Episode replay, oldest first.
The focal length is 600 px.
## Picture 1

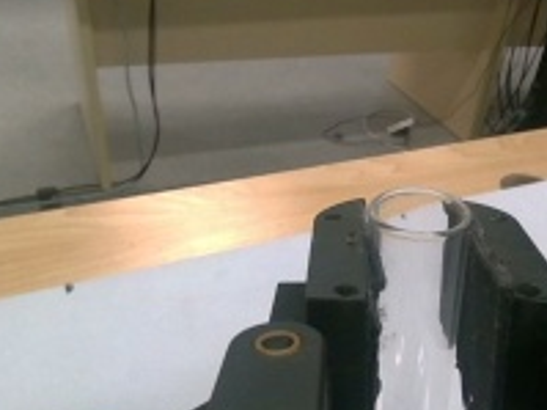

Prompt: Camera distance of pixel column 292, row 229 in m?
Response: 0.40 meters.

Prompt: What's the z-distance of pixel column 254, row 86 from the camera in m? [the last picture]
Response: It's 2.21 meters away.

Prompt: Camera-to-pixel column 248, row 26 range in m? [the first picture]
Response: Estimated at 1.52 meters.

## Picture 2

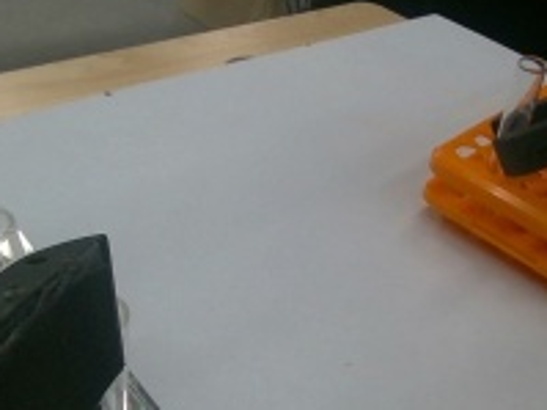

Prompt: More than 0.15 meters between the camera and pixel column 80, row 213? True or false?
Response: true

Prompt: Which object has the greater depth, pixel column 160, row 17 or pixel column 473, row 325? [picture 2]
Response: It's pixel column 160, row 17.

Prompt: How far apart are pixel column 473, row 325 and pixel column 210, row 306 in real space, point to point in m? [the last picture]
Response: Roughly 0.14 meters in a straight line.

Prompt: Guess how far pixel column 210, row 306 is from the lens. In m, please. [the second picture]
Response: Roughly 0.30 meters.

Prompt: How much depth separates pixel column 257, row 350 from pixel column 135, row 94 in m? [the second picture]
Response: 0.18 meters farther.

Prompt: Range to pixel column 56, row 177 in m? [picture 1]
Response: The depth is 1.71 meters.

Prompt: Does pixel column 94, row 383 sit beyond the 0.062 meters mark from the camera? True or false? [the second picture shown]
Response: true

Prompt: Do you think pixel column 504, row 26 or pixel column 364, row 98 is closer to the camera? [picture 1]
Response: pixel column 504, row 26

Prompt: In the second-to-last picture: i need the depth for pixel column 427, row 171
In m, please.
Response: About 0.48 meters from the camera.

